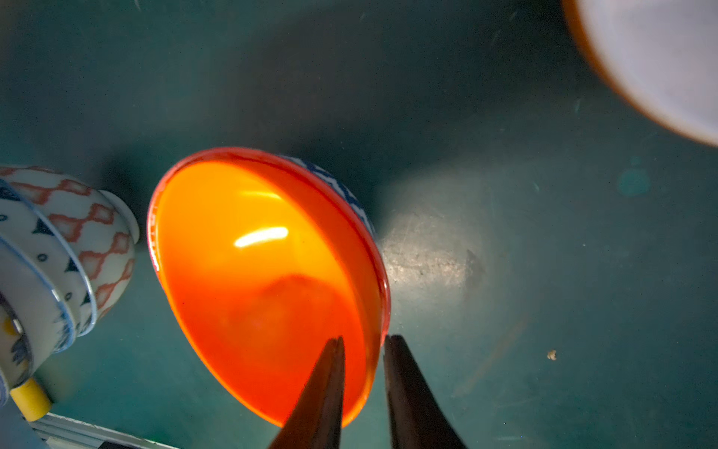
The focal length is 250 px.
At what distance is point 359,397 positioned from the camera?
0.308 ft

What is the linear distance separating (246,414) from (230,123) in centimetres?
28.0

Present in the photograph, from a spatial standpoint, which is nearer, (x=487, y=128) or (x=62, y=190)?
(x=487, y=128)

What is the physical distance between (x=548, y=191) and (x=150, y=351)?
37.8 centimetres

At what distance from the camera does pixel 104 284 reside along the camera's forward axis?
0.515ft

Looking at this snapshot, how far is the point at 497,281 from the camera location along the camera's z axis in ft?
0.488

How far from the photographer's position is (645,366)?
0.480ft

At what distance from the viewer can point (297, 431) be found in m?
0.061

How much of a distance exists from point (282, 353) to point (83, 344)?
1.116ft

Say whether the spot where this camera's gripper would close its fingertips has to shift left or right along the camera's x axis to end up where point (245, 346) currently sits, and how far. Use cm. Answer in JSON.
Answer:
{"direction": "left", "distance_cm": 6.5}

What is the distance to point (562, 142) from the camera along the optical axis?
0.117 meters

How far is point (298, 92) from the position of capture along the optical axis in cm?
13.6

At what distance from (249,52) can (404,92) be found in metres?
0.085

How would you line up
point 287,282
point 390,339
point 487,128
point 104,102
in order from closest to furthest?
point 390,339
point 487,128
point 287,282
point 104,102

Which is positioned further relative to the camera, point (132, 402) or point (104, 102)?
point (132, 402)

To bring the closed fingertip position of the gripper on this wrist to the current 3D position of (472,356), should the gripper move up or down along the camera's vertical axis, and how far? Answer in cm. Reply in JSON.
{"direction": "down", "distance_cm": 3.9}

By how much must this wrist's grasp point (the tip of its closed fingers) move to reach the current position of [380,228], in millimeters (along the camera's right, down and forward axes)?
(9, -44, 59)

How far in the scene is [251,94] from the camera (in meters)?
0.142

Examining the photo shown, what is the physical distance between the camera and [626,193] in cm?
11.8

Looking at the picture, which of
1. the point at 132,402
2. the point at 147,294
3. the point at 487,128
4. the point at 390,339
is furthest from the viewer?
the point at 132,402

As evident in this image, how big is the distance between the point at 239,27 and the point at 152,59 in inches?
2.47

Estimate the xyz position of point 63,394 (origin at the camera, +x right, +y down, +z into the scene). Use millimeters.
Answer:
(-434, 247, 372)

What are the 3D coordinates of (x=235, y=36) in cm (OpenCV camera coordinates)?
(-6.5, -8.8, 13.3)

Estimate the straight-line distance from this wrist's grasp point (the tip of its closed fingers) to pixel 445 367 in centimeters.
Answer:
11.6

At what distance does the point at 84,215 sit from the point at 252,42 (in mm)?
139

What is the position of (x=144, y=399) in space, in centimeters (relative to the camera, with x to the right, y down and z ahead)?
(-26.7, 21.4, 31.4)
